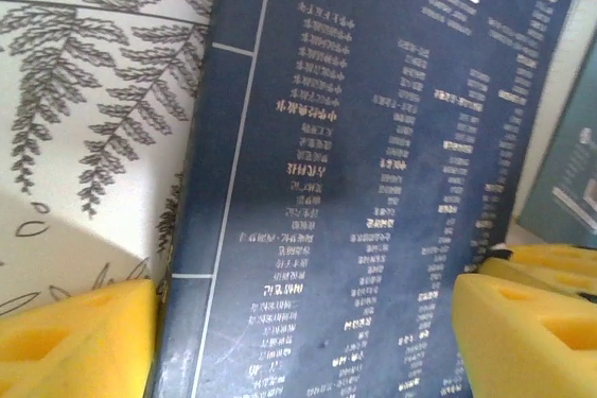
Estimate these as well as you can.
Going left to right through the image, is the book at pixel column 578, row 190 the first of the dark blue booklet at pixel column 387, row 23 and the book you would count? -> no
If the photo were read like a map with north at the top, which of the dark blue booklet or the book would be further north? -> the dark blue booklet
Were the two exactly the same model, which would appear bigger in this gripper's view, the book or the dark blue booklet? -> the dark blue booklet
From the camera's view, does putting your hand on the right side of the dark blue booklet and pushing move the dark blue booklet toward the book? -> no
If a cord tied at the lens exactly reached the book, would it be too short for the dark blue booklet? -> no
